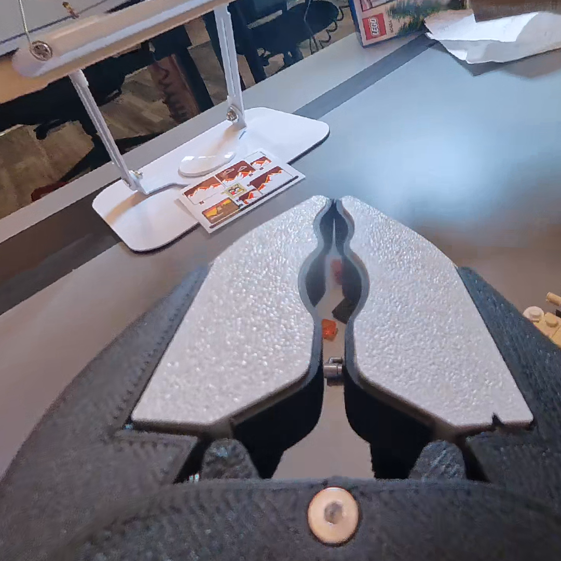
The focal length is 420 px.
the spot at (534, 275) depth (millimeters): 216
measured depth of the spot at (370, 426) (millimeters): 75
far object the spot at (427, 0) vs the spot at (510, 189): spot at (427, 0)
